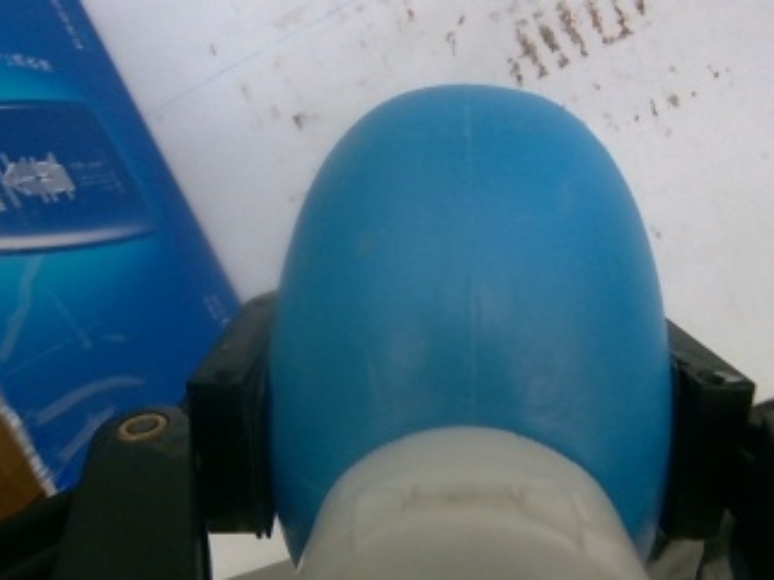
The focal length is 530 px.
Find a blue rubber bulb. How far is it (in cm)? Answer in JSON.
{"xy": [470, 315], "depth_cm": 6.9}
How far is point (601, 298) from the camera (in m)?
0.07
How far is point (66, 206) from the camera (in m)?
0.21
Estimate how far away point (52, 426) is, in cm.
16.5
